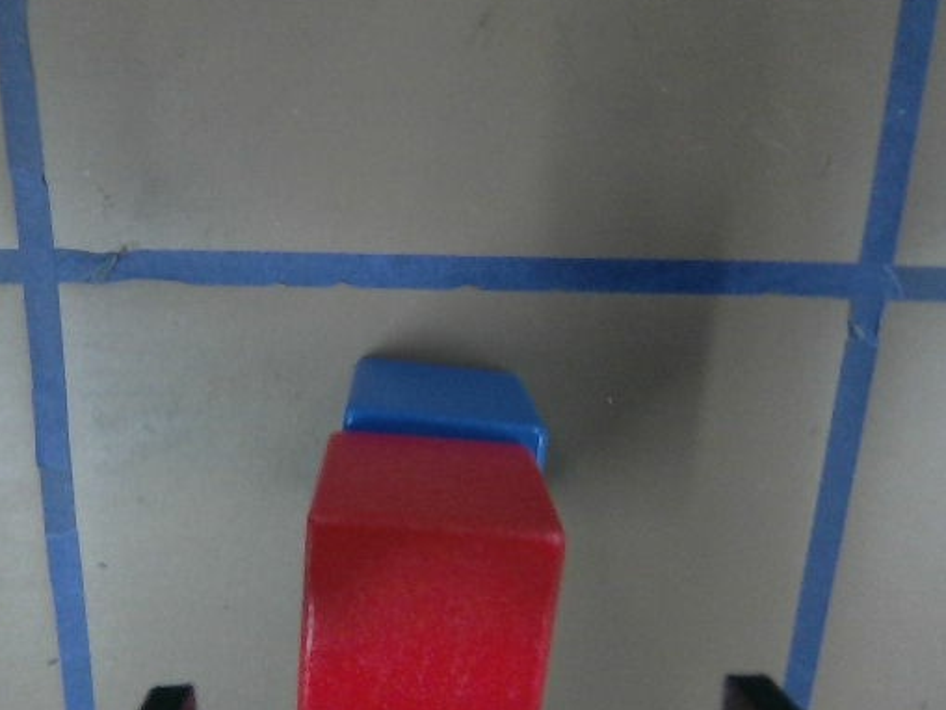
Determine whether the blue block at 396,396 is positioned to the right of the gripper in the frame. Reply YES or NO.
NO

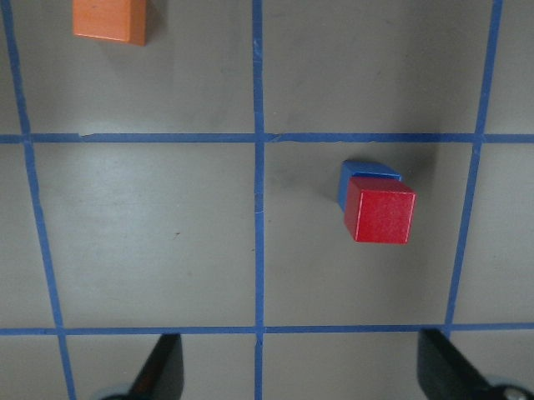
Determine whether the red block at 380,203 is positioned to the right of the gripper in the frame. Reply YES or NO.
YES

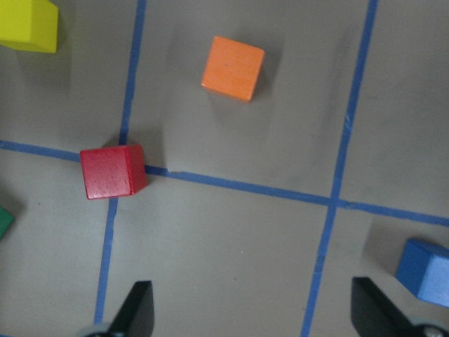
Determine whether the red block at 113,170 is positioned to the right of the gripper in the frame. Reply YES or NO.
NO

